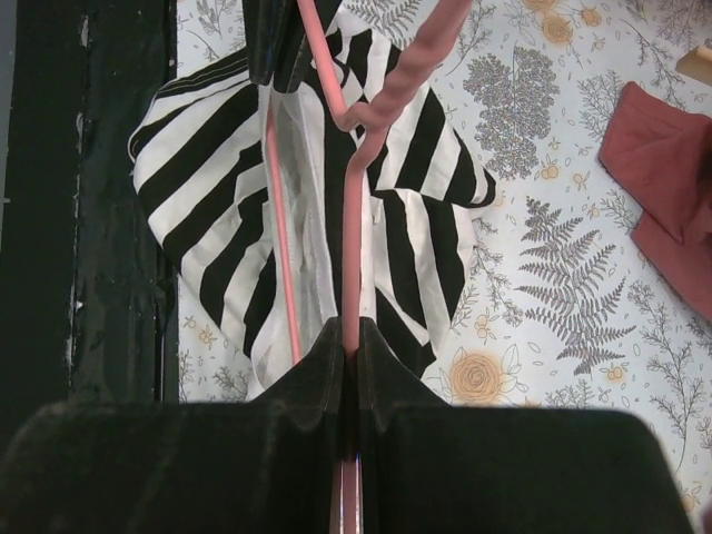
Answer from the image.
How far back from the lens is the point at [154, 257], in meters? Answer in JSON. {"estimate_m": 0.351}
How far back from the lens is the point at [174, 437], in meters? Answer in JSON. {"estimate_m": 0.032}
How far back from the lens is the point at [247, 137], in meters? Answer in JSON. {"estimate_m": 0.337}
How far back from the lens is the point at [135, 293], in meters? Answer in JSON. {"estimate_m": 0.345}
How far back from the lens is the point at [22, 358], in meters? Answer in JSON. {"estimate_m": 0.328}
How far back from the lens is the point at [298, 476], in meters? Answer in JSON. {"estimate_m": 0.045}
